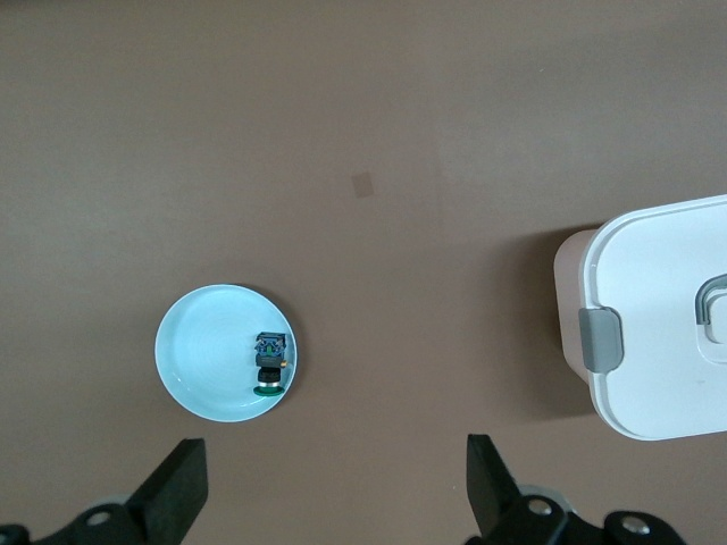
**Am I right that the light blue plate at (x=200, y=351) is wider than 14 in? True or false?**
false

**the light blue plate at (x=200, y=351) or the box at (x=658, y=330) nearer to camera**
the box

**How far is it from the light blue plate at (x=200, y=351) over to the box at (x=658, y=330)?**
0.532 m

